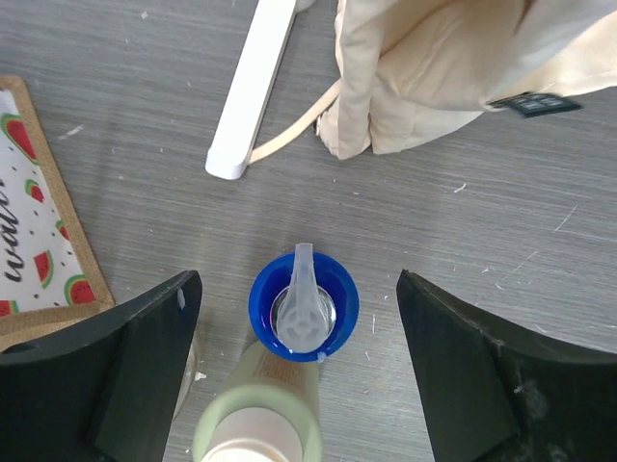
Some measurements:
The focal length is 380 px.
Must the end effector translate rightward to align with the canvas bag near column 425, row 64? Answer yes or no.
Yes.
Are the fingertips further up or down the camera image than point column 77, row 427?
Up.
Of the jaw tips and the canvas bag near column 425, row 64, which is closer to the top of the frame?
The canvas bag near column 425, row 64.
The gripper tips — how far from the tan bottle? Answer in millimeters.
78 millimetres.
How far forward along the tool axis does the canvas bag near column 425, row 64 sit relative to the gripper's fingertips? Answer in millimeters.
88 millimetres.
